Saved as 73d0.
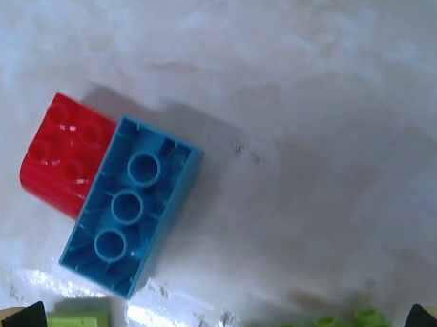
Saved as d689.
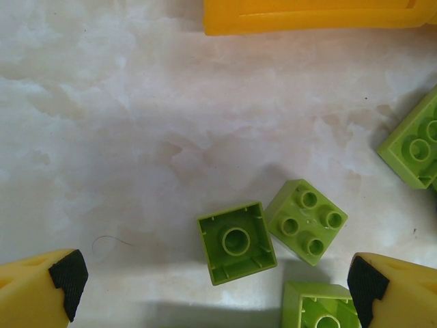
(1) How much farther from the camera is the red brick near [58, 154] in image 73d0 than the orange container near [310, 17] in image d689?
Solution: 2.1 cm.
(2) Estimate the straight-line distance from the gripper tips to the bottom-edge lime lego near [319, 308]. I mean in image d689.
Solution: 7.4 cm.
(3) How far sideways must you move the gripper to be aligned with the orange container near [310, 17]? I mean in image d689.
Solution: 4.6 cm right.
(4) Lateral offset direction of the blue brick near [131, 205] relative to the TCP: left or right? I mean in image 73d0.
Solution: Left.
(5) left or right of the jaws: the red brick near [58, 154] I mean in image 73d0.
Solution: Left.
